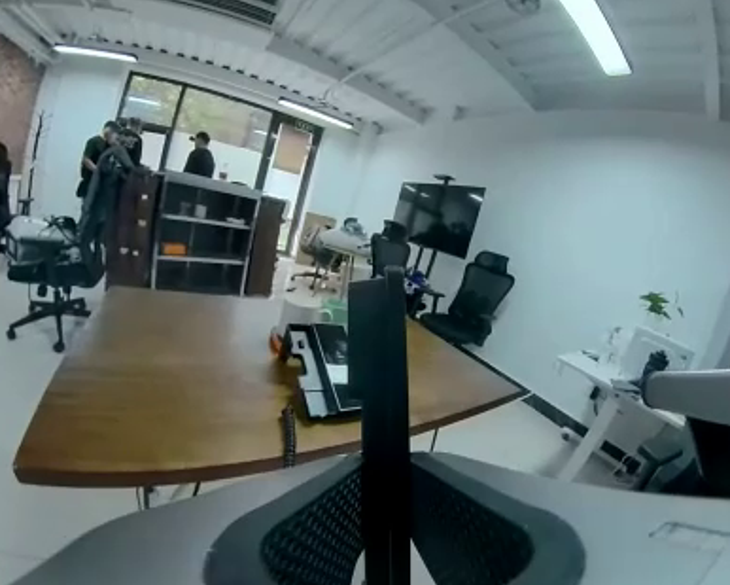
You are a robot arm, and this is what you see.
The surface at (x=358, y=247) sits 2.8 metres from the camera.
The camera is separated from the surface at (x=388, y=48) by 2.2 metres.
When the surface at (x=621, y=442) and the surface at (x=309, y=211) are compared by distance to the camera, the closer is the surface at (x=621, y=442).
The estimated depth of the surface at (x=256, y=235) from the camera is 2.1 metres.
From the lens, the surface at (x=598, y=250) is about 1.7 metres away.
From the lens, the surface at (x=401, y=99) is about 3.2 metres away.
